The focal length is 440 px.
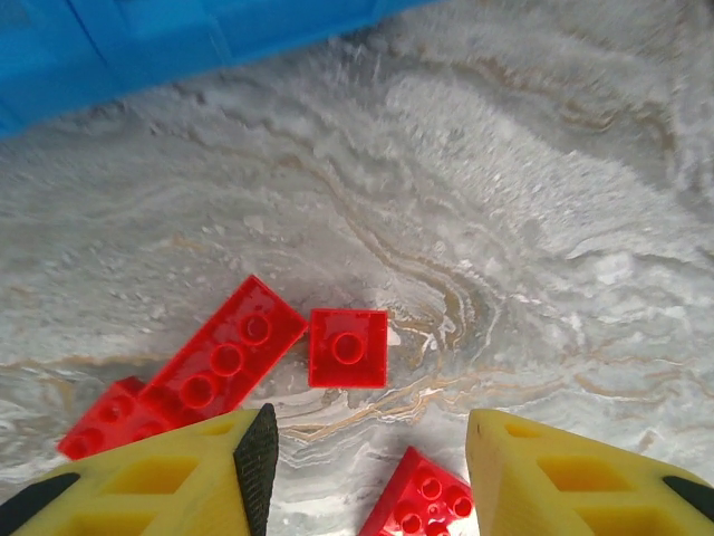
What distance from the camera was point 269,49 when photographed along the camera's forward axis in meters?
0.187

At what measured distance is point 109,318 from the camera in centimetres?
18.7

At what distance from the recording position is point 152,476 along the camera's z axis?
0.232 feet

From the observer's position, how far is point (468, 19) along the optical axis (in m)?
0.232

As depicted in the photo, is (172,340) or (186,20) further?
(172,340)

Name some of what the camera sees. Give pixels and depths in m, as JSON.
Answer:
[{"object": "long red brick", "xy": [224, 357], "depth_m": 0.174}, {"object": "square red brick", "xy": [348, 350], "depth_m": 0.182}]

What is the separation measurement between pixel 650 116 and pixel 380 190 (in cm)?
16.4

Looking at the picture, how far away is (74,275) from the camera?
18.7 centimetres

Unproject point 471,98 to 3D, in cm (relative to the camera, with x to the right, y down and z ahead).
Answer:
(5.7, -8.8, 22.7)

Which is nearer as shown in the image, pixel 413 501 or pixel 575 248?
pixel 413 501

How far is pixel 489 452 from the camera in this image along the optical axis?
0.077 m

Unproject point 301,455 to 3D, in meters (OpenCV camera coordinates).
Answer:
(-0.027, 0.083, 0.194)

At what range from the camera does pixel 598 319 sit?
0.225 m

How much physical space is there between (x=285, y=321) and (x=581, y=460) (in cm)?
12.9

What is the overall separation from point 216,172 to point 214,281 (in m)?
0.051

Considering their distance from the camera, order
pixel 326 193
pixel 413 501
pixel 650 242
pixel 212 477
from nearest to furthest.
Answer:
pixel 212 477
pixel 413 501
pixel 326 193
pixel 650 242

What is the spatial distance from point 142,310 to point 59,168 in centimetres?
7.3

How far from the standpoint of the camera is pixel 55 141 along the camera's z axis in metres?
0.192
